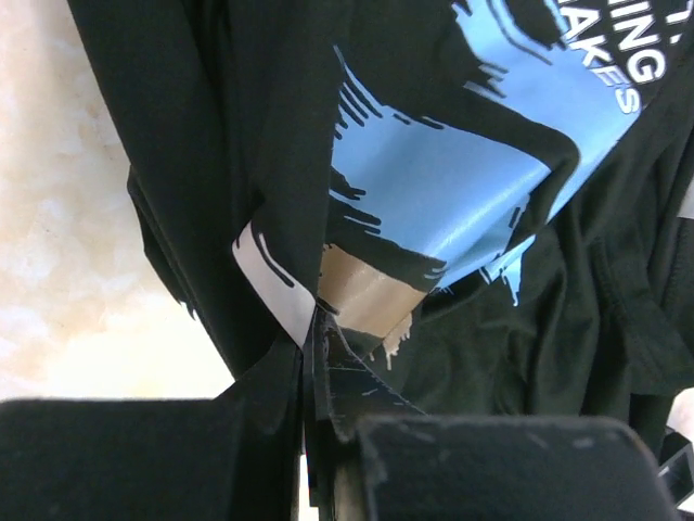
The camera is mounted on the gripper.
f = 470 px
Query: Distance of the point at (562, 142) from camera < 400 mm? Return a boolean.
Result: true
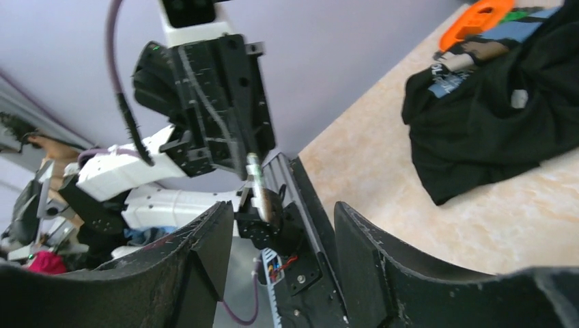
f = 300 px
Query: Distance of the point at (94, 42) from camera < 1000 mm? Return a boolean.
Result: true
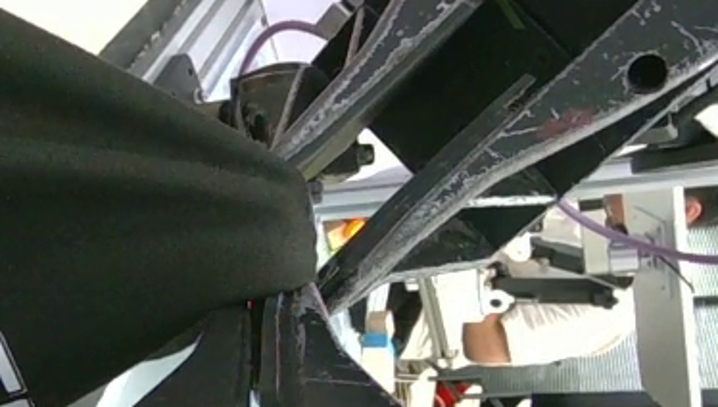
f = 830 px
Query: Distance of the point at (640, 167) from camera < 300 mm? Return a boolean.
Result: false
